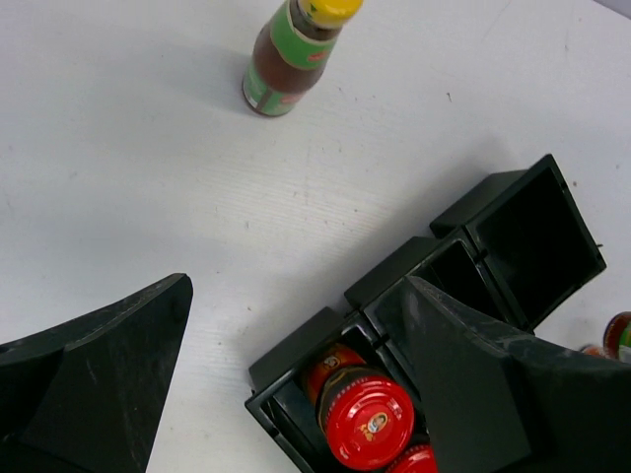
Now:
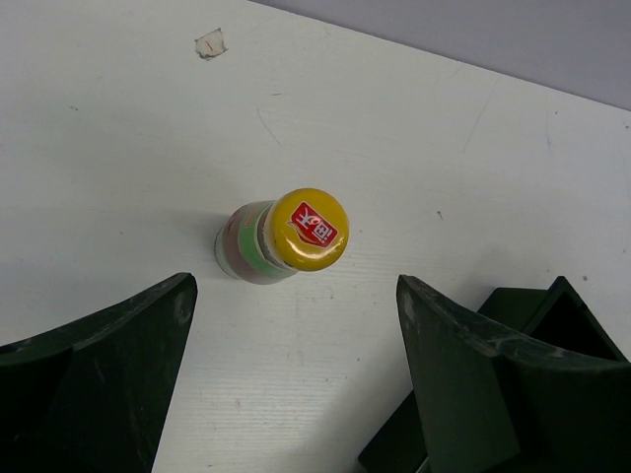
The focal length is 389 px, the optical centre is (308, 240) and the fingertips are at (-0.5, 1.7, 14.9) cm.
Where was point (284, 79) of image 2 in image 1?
out of view
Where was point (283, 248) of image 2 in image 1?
out of view
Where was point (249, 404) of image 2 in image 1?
[256, 228]
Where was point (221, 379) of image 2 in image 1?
[235, 202]
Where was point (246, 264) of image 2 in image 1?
[282, 61]
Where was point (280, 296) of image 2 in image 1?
[295, 140]
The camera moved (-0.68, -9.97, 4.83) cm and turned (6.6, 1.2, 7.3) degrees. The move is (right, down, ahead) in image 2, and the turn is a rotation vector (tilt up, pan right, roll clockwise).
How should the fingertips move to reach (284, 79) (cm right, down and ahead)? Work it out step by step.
In image 1: out of view, so can't triangulate
Estimated depth ≈ 35.3 cm
Right of the camera = (x - centre x) × depth / focal length = (284 - 308) × 35.3 / 389 = -2.2 cm
Down from the camera = (y - centre y) × depth / focal length = (79 - 240) × 35.3 / 389 = -14.6 cm
Offset = (right, down, depth) - fingertips = (-2.2, -14.6, 35.3) - (-0.5, 1.7, 14.9) = (-1.7, -16.3, 20.4) cm
Between the fingers? no
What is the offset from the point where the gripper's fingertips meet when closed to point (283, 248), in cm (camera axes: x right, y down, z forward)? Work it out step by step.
In image 1: out of view, so can't triangulate
Estimated depth ≈ 15.0 cm
Right of the camera = (x - centre x) × depth / focal length = (283 - 308) × 15.0 / 389 = -1.0 cm
Down from the camera = (y - centre y) × depth / focal length = (248 - 240) × 15.0 / 389 = 0.3 cm
Offset = (right, down, depth) - fingertips = (-1.0, 0.3, 15.0) - (-0.5, 1.7, 14.9) = (-0.5, -1.4, 0.1) cm
Between the fingers? maybe
